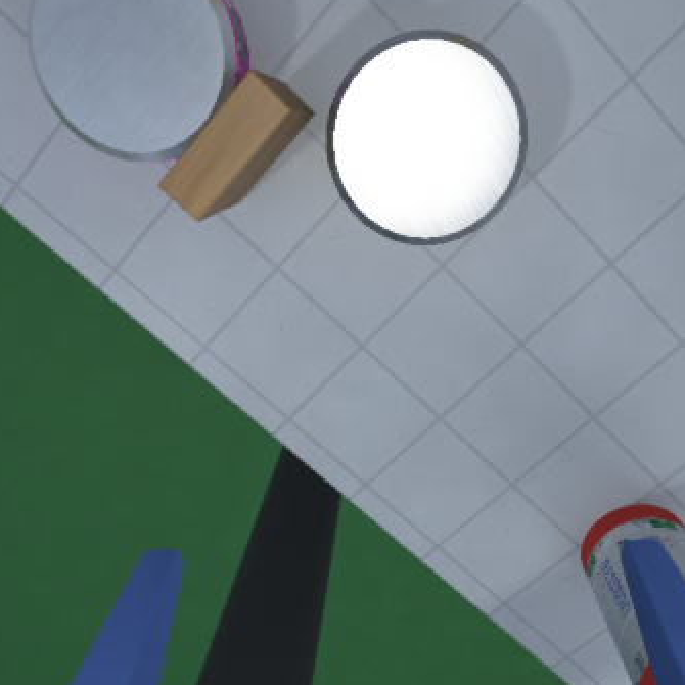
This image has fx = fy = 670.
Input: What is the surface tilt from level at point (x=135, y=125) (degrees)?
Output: 0°
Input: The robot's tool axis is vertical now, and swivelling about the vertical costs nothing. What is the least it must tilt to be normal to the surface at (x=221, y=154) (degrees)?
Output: 0°
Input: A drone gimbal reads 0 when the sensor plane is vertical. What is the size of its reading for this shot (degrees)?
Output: 72°
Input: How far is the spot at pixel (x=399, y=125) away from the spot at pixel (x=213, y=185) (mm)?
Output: 82 mm
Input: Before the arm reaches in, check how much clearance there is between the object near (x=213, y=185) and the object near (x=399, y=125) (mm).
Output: 9 mm
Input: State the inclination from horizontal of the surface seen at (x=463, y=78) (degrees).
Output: 0°
